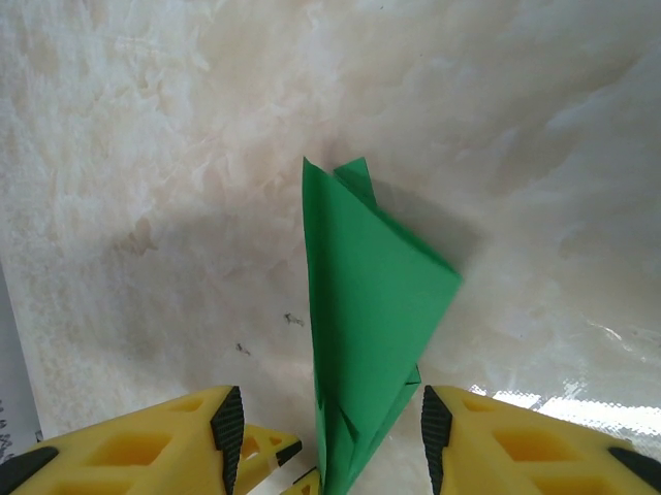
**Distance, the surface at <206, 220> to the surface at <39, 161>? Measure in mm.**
approx. 313 millimeters

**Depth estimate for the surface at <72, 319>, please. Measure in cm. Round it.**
approx. 46 centimeters

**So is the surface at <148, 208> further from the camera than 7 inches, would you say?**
yes

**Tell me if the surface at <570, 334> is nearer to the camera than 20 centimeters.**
yes

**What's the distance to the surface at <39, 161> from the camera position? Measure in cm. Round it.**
approx. 43 centimeters

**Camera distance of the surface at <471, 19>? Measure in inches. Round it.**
approx. 5 inches

